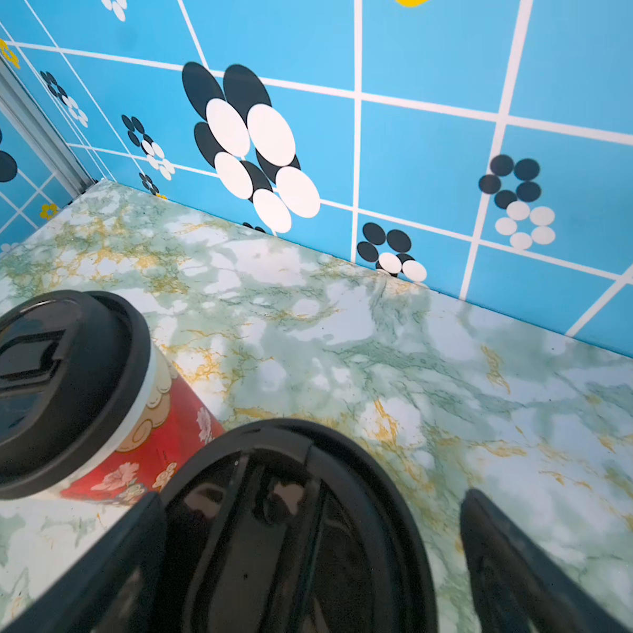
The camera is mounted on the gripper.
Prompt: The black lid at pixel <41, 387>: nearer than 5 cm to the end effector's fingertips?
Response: No.

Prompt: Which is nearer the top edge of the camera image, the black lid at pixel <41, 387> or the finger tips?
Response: The black lid at pixel <41, 387>.

